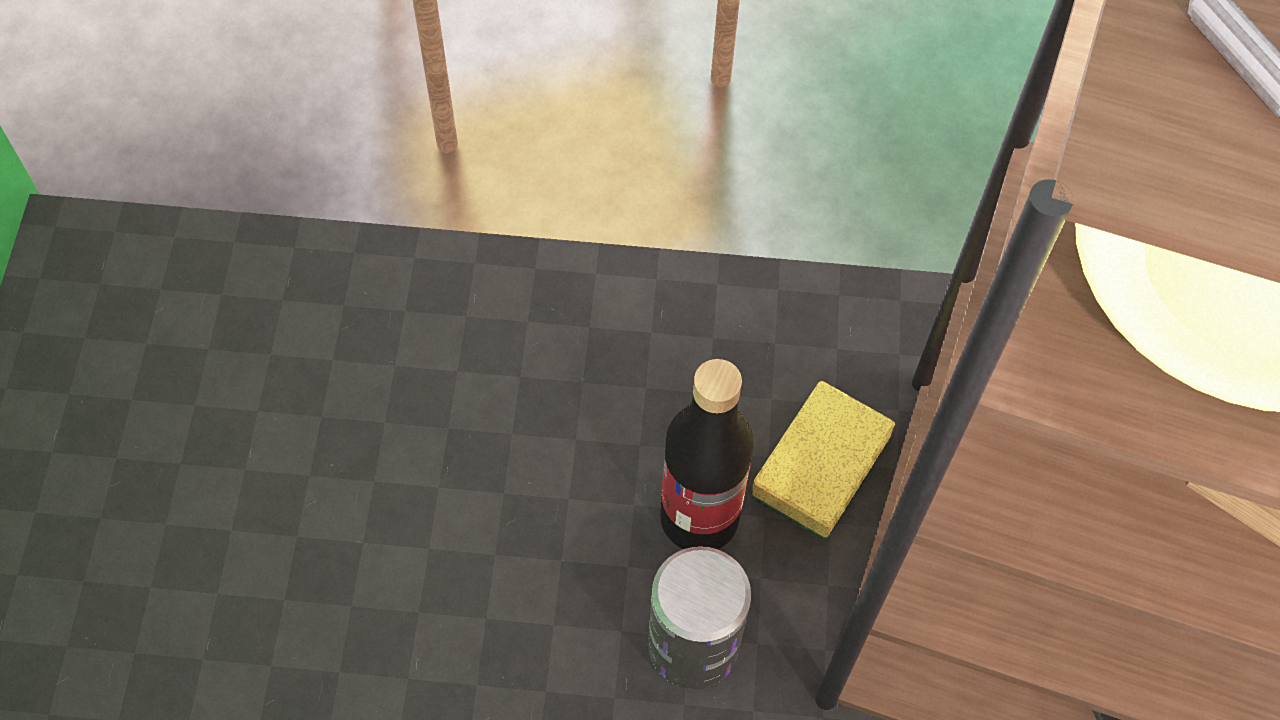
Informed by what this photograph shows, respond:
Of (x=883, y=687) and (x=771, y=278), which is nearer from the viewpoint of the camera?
(x=883, y=687)

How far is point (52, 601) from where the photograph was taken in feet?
3.843

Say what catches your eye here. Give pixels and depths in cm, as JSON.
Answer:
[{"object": "can", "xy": [697, 616], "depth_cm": 104.8}, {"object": "bottle", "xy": [707, 461], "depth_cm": 106.1}]

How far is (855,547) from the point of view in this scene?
3.941ft

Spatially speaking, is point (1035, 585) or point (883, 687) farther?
point (883, 687)

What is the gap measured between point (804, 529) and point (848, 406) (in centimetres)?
10.0

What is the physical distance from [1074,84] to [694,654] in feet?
1.552

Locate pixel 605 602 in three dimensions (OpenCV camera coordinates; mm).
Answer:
(-25, 179, 1178)

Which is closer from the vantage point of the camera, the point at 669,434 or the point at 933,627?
the point at 933,627

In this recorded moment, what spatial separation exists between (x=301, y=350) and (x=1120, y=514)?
2.218 feet

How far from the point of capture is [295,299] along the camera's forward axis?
50.81 inches

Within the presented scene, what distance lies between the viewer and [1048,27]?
87.1 centimetres

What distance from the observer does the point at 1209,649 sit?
3.250 ft

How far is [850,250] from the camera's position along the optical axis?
6.687ft

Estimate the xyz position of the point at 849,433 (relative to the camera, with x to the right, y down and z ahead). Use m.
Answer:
(0.159, 0.056, 1.210)

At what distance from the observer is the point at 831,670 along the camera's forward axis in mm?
1070

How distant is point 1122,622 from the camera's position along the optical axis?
0.998 m

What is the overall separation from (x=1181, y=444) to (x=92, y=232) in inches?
36.87
